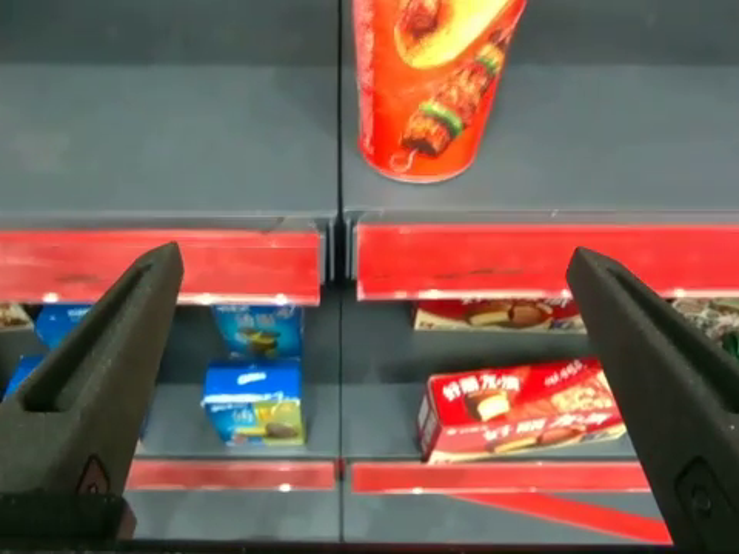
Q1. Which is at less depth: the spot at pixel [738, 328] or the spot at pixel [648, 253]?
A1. The spot at pixel [648, 253].

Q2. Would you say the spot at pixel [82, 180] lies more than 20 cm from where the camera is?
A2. Yep.

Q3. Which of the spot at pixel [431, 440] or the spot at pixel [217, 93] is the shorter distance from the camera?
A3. The spot at pixel [217, 93].

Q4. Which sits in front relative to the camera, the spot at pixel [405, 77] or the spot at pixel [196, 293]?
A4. The spot at pixel [405, 77].

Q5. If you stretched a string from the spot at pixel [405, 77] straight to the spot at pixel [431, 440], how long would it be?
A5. Approximately 41.3 cm.

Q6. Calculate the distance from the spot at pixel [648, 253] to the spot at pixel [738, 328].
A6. Approximately 48.0 cm.

